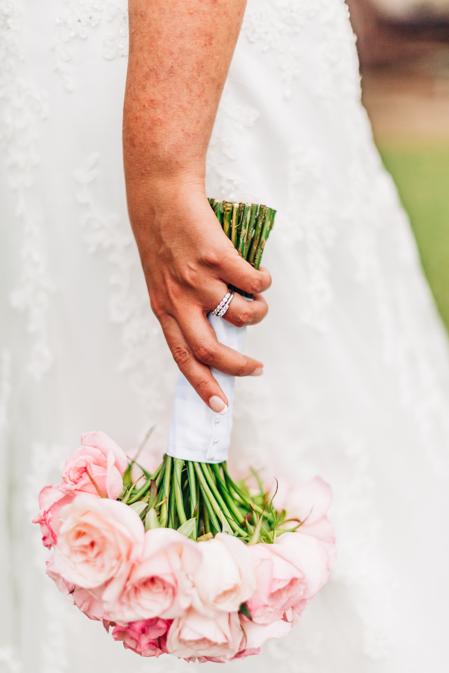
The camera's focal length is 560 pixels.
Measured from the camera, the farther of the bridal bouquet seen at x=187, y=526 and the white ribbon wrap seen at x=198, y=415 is the white ribbon wrap.
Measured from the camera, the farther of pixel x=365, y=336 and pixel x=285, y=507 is pixel x=365, y=336.
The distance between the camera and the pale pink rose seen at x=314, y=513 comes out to 43 cm.
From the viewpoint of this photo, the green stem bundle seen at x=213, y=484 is 42 cm away.
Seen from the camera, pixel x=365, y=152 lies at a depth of 58 cm.
